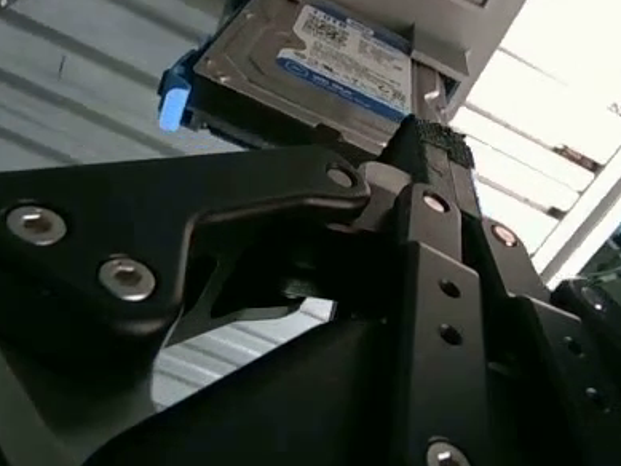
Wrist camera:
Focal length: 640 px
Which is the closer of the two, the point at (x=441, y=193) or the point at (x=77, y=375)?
The point at (x=77, y=375) is closest.

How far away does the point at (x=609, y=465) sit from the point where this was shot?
Approximately 0.071 m.

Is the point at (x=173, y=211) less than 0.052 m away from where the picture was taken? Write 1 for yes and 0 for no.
0

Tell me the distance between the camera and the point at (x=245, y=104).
Depth: 0.218 m.

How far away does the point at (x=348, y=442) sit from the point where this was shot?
Depth: 0.072 m.

